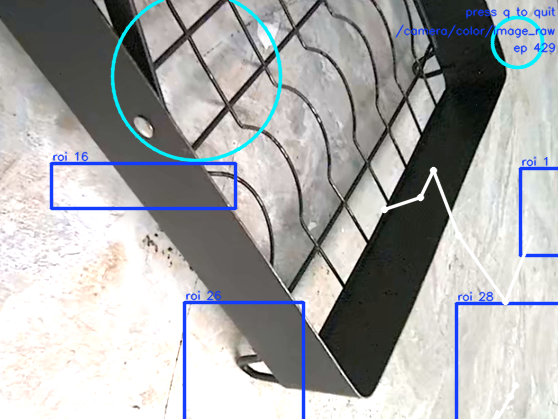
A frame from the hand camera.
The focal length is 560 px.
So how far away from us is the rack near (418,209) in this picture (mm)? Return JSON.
{"value_mm": 351}
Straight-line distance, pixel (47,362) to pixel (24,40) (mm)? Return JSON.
{"value_mm": 115}
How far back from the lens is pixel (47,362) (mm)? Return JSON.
{"value_mm": 228}
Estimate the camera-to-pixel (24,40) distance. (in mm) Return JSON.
{"value_mm": 205}
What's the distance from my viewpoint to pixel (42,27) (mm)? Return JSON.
{"value_mm": 195}
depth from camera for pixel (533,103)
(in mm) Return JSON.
{"value_mm": 647}
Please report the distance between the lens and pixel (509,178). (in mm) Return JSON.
{"value_mm": 582}
